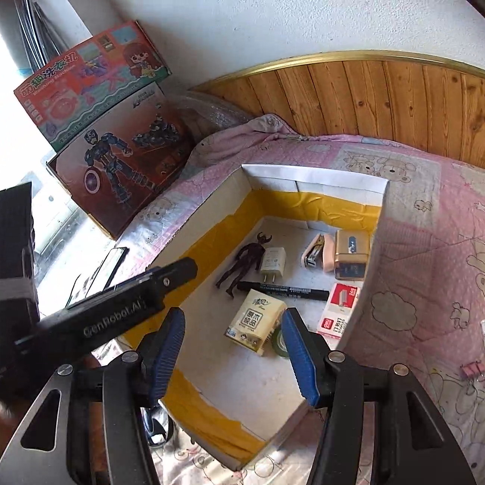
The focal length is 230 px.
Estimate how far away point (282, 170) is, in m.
0.294
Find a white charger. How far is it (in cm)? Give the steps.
Location: (275, 256)
Edges: (261, 262), (284, 267)
Size in the image = √((284 - 261)² + (267 - 262)²) = 24 px
Real size ≈ 3.4 cm
Depth = focal length × real size / size in the image = 230 × 3.4 / 24 = 32.6 cm
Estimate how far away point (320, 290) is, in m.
0.280
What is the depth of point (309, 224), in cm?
35.2
